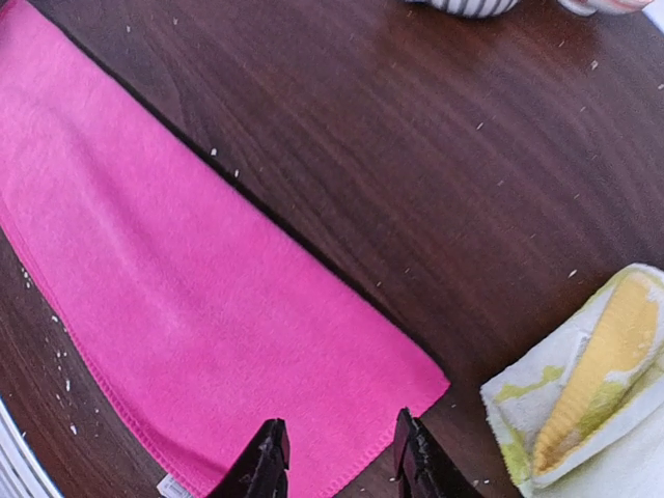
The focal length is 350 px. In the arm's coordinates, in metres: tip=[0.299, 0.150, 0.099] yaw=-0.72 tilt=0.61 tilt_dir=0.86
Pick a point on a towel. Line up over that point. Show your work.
Towel: pixel (575, 412)
Going straight down, the gripper lands at: (344, 382)
Offset right in the picture ≈ 0.110 m
Offset up in the picture ≈ -0.018 m
Picture right, in the arm's axes = (cos(yaw), sin(yaw)) = (cos(-0.72), sin(-0.72)) = (0.752, -0.659)
Picture up, in the arm's axes = (-sin(yaw), cos(yaw)) = (0.659, 0.752)
Move = offset right × picture right + offset up × picture up = 0.110 × (0.752, -0.659) + (-0.018) × (0.659, 0.752) = (0.071, -0.086) m
New position = tip + move = (0.299, 0.150) + (0.071, -0.086) = (0.370, 0.064) m
Distance to move = √(0.071² + (-0.086)²) = 0.112 m
Lined up before moving (within 0.02 m)? 0.112 ≥ 0.02, so no
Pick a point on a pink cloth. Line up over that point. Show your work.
Pink cloth: pixel (211, 329)
Going straight down, the gripper lands at: (344, 382)
Offset right in the picture ≈ -0.073 m
Offset up in the picture ≈ 0.028 m
Picture right, in the arm's axes = (cos(yaw), sin(yaw)) = (cos(-0.72), sin(-0.72)) = (0.752, -0.659)
Picture up, in the arm's axes = (-sin(yaw), cos(yaw)) = (0.659, 0.752)
Move = offset right × picture right + offset up × picture up = -0.073 × (0.752, -0.659) + 0.028 × (0.659, 0.752) = (-0.036, 0.069) m
New position = tip + move = (0.299, 0.150) + (-0.036, 0.069) = (0.263, 0.219) m
Distance to move = √((-0.036)² + 0.069²) = 0.078 m
Lined up before moving (within 0.02 m)? 0.078 ≥ 0.02, so no
